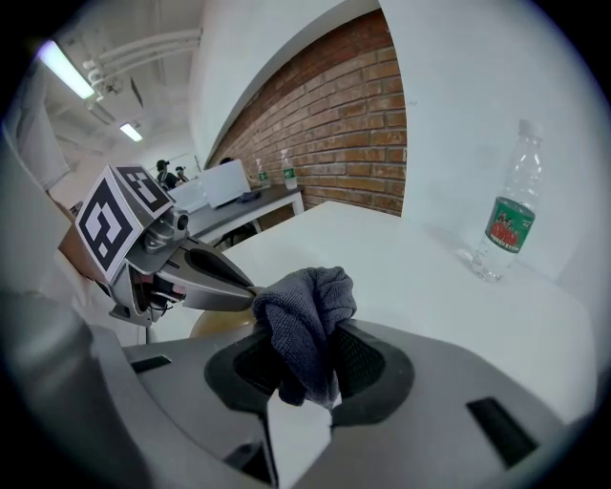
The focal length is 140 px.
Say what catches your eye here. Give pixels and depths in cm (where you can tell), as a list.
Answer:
- cloth [305,315]: 8.7 cm
- clear water bottle [503,223]

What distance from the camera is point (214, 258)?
0.160 metres

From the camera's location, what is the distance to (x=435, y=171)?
211mm

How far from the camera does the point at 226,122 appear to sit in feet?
3.138

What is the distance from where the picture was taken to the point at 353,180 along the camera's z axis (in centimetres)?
56.8

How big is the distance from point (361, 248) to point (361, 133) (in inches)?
18.20

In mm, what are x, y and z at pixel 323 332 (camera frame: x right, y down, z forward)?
(9, 60, 91)

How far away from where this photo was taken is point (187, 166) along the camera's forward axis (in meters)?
2.641

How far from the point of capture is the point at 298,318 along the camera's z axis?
0.284 ft

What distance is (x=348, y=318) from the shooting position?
0.327 ft

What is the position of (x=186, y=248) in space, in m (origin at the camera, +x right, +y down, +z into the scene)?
(-0.138, 0.003, 0.133)

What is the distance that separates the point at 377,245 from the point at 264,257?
0.733 ft

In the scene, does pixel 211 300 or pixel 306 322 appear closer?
pixel 306 322

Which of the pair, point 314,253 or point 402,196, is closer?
point 314,253

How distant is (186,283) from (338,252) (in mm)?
228

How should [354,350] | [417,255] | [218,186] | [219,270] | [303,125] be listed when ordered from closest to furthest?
[354,350] < [219,270] < [417,255] < [303,125] < [218,186]

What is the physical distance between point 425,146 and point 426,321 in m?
0.306

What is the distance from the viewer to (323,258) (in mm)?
258
